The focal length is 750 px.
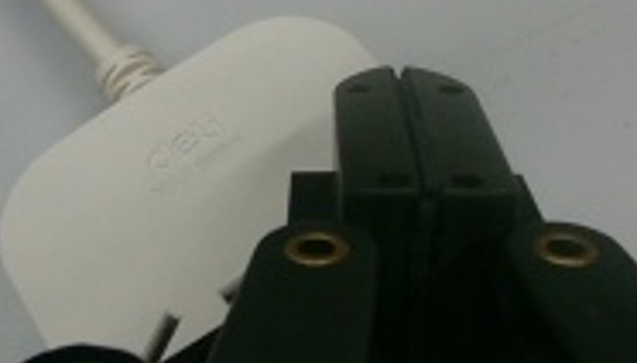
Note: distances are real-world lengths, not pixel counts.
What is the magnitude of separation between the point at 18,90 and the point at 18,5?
0.081 ft

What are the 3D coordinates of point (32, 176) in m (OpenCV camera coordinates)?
(-0.046, -0.001, 0.121)

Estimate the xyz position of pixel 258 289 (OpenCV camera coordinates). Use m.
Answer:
(-0.006, 0.010, 0.071)

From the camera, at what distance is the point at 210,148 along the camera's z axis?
4.73 inches

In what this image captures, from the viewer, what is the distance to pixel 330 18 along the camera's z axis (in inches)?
6.60

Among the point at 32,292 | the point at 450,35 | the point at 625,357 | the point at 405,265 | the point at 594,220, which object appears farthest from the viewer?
the point at 450,35

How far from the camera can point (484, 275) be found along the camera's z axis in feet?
0.277

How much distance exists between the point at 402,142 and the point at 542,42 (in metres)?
0.081

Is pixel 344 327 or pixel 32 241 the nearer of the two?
pixel 344 327

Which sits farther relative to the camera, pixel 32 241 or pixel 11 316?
pixel 11 316

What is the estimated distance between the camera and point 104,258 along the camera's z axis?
0.114m

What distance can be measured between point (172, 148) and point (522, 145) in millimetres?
71

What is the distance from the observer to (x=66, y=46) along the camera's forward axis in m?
0.171

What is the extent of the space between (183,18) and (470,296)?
0.366ft

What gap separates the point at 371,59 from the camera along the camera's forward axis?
124mm

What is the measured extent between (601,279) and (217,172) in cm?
6.4

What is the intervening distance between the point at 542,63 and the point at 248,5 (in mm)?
68

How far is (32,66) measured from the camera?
0.557ft

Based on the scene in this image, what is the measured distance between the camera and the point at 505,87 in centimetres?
15.5

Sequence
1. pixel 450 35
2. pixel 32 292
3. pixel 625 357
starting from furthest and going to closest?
pixel 450 35 > pixel 32 292 > pixel 625 357

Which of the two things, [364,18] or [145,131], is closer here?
[145,131]

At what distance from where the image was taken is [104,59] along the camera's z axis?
142 mm

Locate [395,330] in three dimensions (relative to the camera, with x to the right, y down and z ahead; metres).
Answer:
(0.009, 0.017, 0.087)
